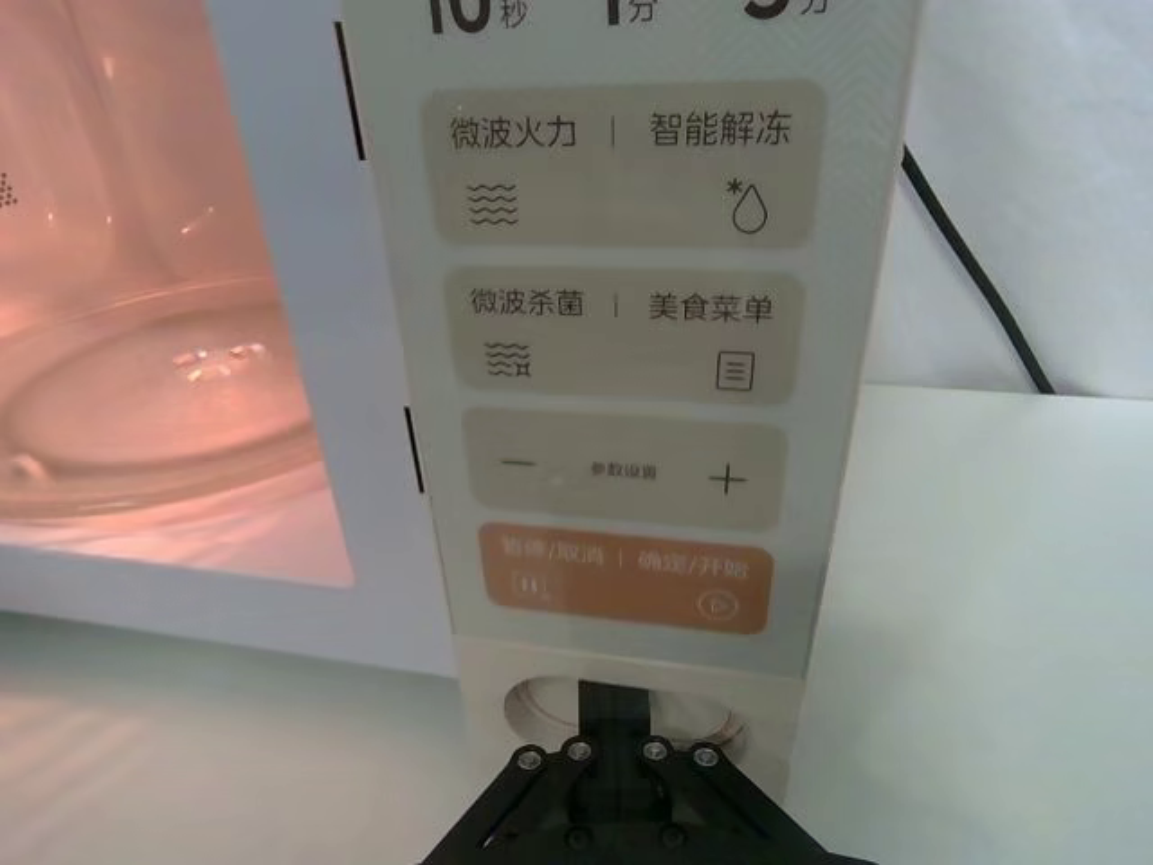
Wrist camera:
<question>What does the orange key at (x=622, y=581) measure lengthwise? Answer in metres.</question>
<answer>0.059m</answer>
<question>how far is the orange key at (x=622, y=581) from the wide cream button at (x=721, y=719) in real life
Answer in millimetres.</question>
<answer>45mm</answer>
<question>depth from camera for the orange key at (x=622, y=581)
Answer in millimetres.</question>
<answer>144mm</answer>
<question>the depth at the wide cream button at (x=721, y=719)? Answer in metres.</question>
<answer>0.160m</answer>
